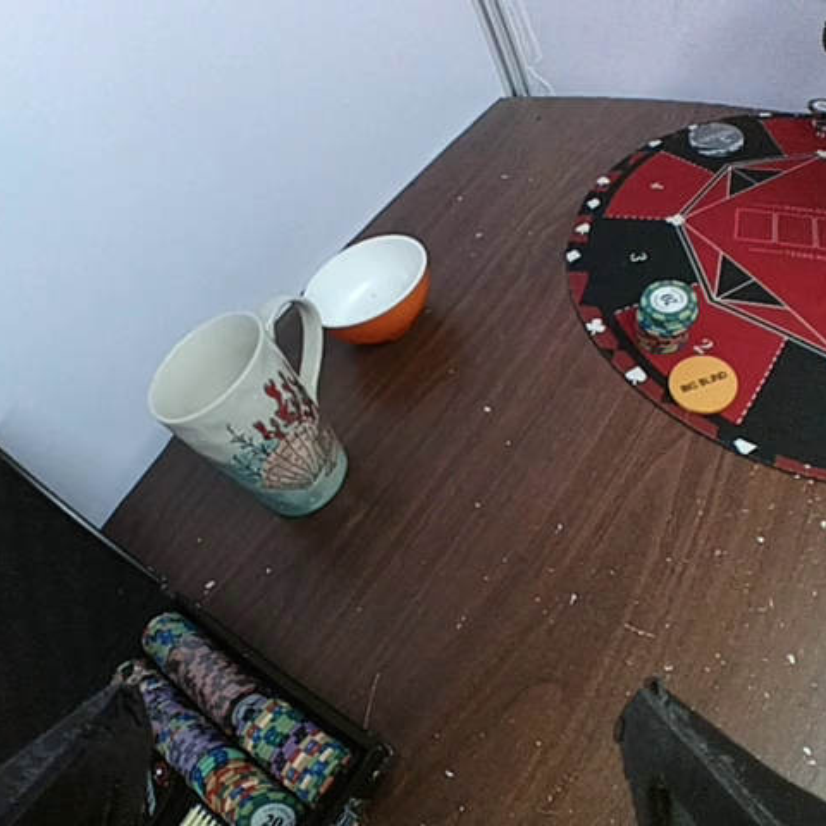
### Suppose the orange disc gets bumped leftward in the photo. Does that move it toward the centre?
Yes.

### Would the orange disc mostly fit inside a crop of the image's left half?
No.

